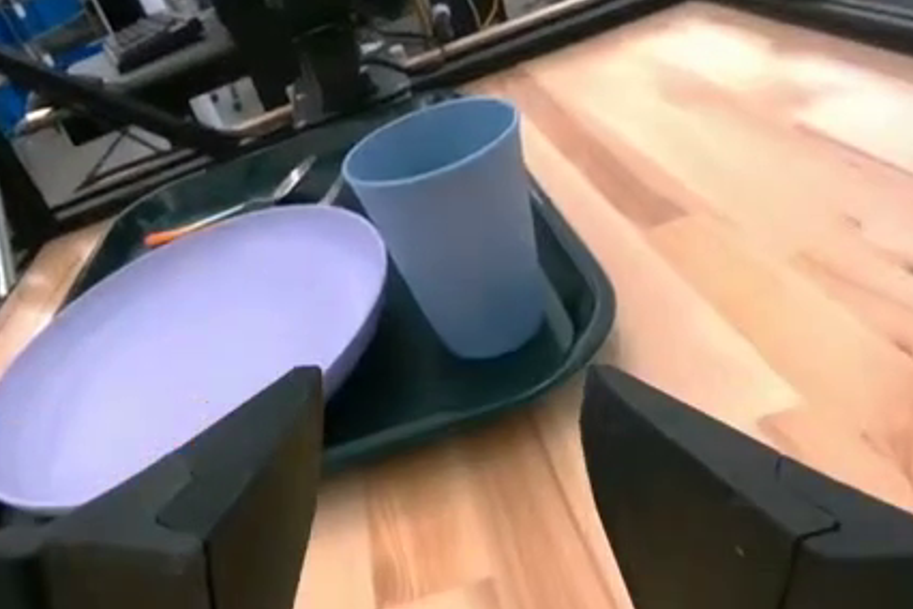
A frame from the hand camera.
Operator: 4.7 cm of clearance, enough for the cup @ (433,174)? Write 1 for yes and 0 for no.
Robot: 0
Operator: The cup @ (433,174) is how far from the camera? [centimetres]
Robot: 28 cm
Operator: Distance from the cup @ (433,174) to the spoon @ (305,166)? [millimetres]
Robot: 379 mm
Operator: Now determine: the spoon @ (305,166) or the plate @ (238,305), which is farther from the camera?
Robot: The spoon
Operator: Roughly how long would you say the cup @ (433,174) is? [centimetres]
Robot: 12 cm
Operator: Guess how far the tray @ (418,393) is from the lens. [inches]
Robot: 13 in
